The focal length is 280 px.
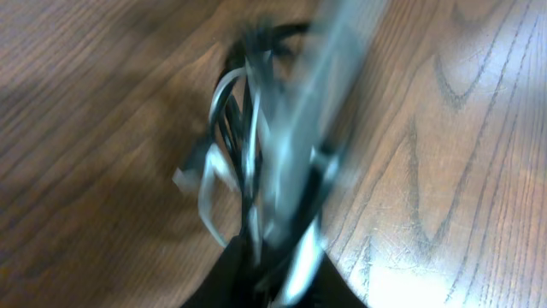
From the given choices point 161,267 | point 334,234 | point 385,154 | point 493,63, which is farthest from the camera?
point 493,63

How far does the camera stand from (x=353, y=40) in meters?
0.262

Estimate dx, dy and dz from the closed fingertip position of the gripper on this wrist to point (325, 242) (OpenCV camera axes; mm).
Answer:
(38, 31, 109)

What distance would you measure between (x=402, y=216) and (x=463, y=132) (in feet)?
0.347

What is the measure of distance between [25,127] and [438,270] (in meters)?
0.319

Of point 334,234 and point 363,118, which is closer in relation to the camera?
point 334,234

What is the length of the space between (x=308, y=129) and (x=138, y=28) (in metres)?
0.163

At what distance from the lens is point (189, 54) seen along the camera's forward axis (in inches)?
9.02

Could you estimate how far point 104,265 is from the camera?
176 mm

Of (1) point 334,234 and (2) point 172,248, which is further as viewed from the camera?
(1) point 334,234

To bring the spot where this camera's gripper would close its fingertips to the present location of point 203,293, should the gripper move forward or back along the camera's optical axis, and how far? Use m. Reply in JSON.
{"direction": "back", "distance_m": 0.036}

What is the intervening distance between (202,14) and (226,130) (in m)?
0.110

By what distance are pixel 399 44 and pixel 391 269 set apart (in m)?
0.208

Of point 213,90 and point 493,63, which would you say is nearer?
point 213,90

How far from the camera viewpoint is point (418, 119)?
0.249 m

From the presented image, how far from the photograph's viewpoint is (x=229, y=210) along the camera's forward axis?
19.9 cm

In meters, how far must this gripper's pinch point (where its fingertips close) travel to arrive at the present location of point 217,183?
0.116

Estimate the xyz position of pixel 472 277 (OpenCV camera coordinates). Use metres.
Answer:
(0.154, 0.096, 0.215)

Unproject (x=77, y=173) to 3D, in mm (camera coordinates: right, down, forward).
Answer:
(-136, 13, 189)

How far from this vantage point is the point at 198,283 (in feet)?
0.597

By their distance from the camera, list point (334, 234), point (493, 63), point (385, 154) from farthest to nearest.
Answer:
1. point (493, 63)
2. point (385, 154)
3. point (334, 234)

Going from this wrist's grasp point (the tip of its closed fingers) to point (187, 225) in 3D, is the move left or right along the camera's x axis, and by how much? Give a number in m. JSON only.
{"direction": "left", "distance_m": 0.060}

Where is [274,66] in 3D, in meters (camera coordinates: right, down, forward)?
(-0.001, -0.076, 0.240)

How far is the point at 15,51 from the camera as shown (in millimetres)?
206

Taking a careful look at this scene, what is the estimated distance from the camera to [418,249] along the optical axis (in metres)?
0.214

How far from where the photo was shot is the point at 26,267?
169 millimetres
